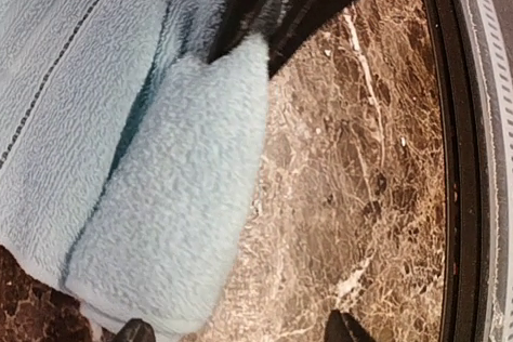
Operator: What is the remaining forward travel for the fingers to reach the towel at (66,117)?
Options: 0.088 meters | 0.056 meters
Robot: 0.056 meters
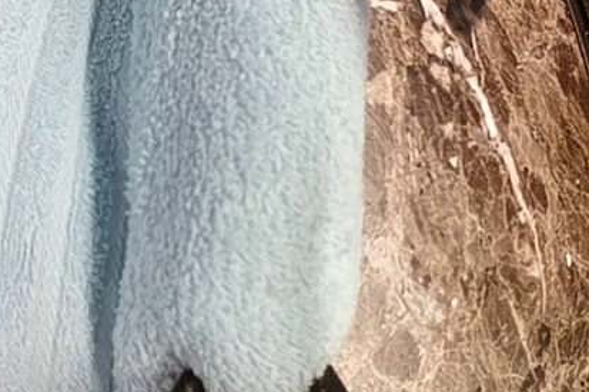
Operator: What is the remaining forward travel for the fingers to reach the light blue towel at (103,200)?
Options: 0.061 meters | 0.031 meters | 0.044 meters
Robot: 0.031 meters
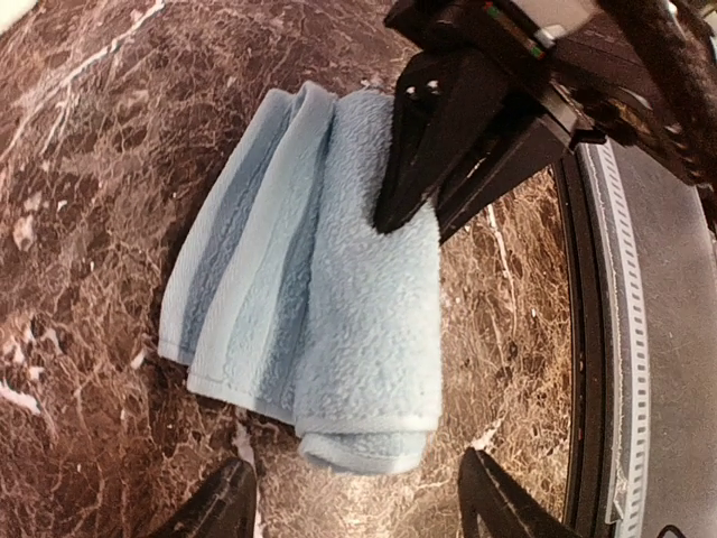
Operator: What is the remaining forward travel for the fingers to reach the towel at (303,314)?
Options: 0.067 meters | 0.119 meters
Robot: 0.067 meters
